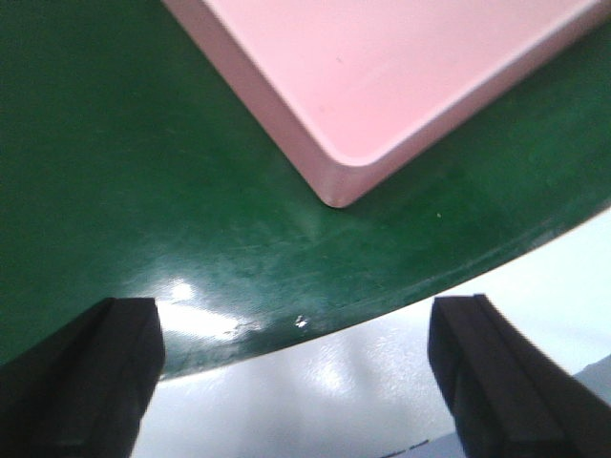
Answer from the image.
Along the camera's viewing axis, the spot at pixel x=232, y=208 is 29 cm out.
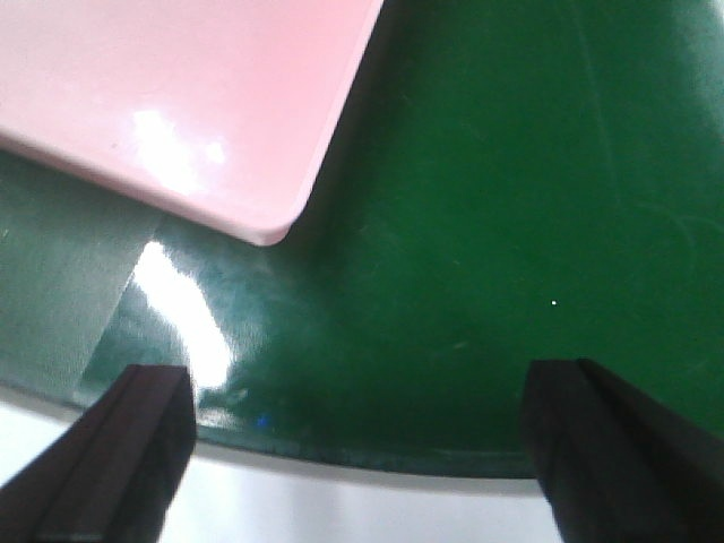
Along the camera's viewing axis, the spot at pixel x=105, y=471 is 8 cm out.
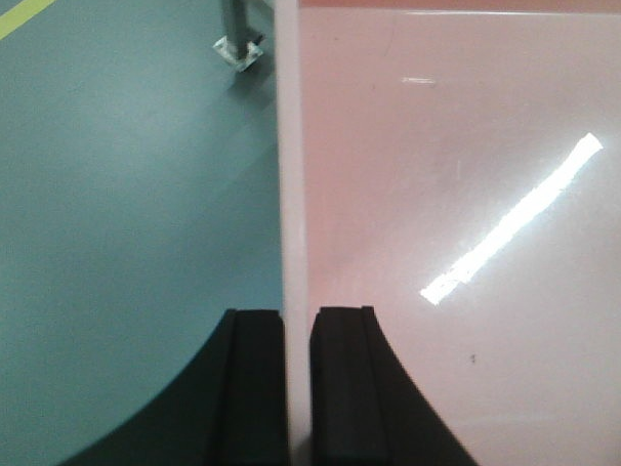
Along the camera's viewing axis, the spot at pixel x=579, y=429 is 19 cm out.
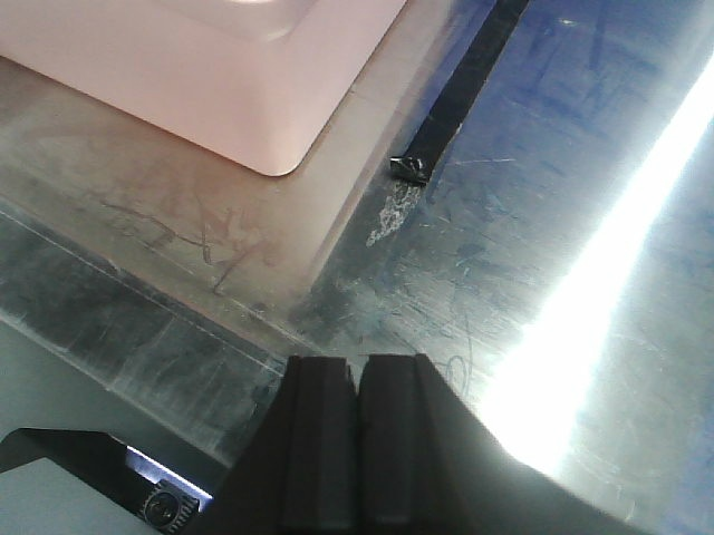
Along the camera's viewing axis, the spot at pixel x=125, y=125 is 26 cm out.
